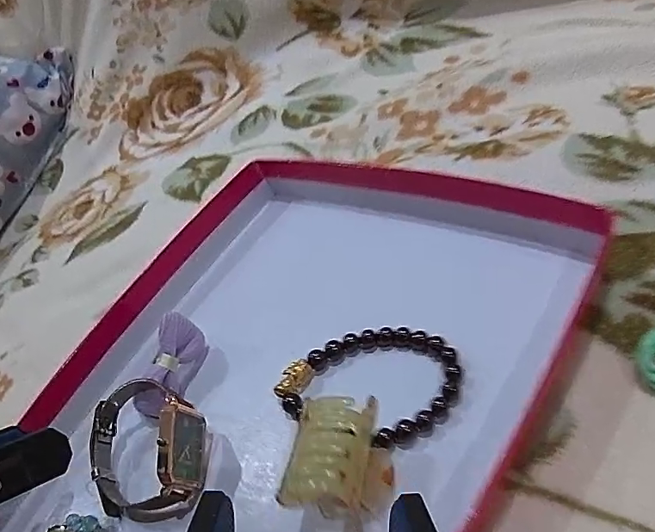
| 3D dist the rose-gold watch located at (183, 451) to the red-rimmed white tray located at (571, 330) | 15 cm |
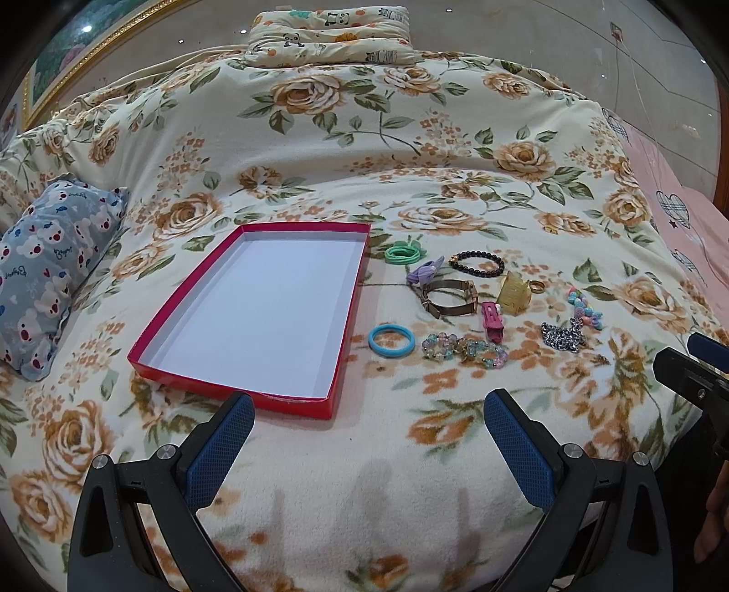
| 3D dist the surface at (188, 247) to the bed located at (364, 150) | 43 cm |
